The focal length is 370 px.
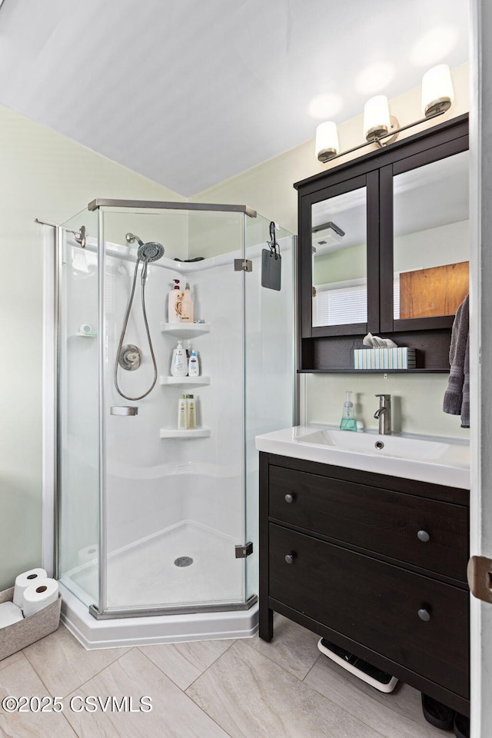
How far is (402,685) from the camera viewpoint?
1.39 m

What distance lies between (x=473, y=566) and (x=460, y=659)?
93 centimetres

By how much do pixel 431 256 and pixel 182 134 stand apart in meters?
1.47

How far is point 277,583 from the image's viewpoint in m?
1.54

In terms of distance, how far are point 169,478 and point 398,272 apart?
57.9 inches

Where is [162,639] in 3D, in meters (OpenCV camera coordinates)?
(-0.36, 1.15, 1.57)

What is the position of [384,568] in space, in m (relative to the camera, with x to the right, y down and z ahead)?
(0.47, 0.68, 1.26)

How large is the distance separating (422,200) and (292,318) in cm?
81

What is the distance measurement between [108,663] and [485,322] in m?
1.80

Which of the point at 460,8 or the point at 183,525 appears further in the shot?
the point at 183,525

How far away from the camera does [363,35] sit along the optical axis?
141 cm

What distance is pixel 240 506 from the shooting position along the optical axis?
5.82 feet

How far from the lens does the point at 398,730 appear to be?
1.21 meters

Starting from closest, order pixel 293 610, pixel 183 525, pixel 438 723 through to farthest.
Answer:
pixel 438 723
pixel 293 610
pixel 183 525

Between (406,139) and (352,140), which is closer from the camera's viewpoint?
(406,139)

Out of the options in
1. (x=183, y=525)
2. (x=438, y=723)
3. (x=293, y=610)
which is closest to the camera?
(x=438, y=723)

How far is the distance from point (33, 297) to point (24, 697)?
5.51 feet

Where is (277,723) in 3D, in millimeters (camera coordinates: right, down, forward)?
(106, 1181, 1228)

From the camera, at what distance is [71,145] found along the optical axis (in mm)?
2057

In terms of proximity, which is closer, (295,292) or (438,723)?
(438,723)

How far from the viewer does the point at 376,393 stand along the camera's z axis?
177 centimetres

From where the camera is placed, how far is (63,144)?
2.02m

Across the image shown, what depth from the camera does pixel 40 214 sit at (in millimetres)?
1926
